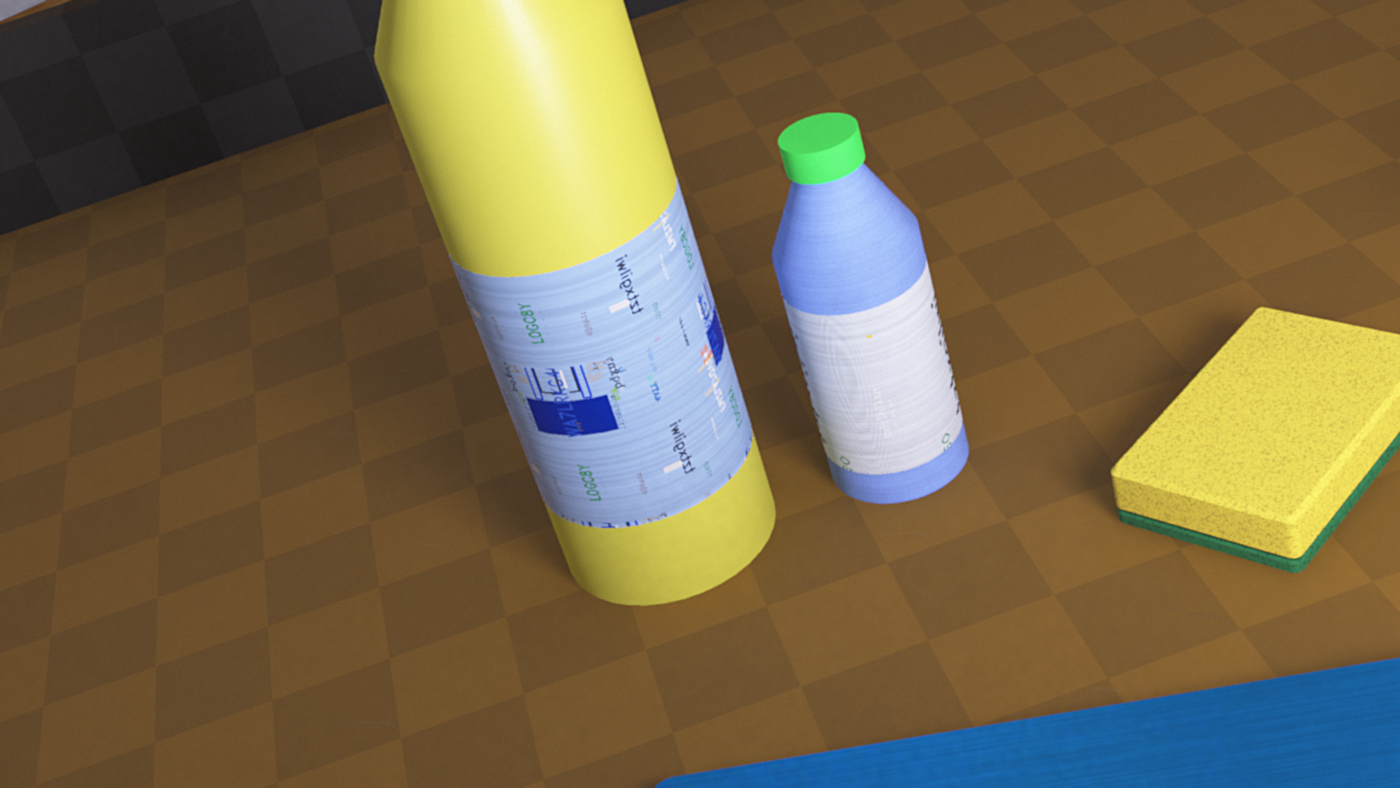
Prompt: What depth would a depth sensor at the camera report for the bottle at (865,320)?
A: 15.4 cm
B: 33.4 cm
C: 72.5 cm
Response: C

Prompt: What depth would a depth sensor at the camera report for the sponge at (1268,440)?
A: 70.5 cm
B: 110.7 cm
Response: A

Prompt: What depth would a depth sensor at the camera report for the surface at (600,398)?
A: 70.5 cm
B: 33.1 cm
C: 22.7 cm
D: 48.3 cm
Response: A

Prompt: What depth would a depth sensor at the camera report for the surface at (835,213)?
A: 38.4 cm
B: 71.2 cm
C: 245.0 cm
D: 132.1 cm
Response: B

